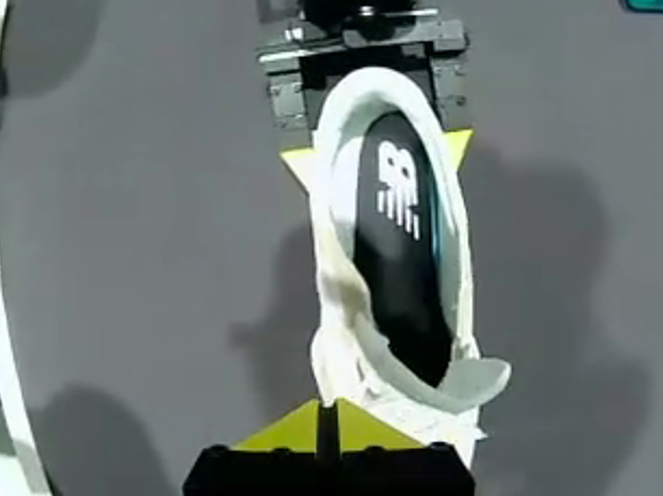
The distance from the camera to the dark insole at (399, 193) comes out to 284 millimeters.
The distance from the camera to the spot at pixel (436, 22) is 252 millimeters.
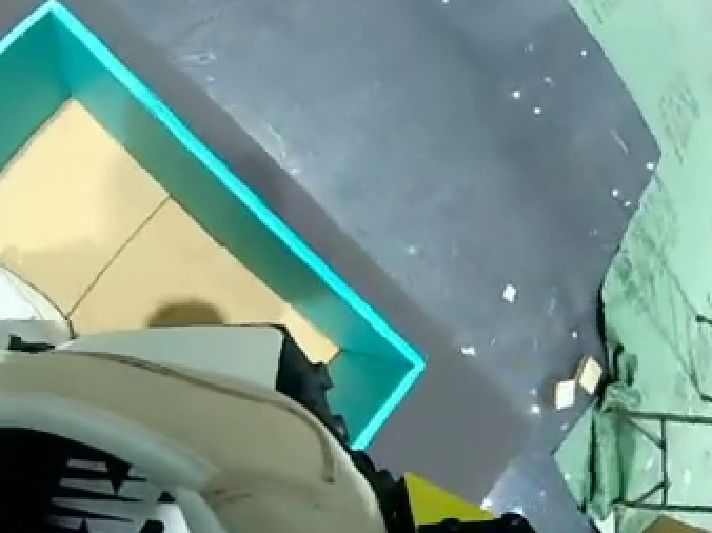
The distance from the camera to the spot at pixel (704, 55) comes out to 2570 millimeters.
The distance from the camera to the spot at pixel (468, 173) is 1462 millimeters.
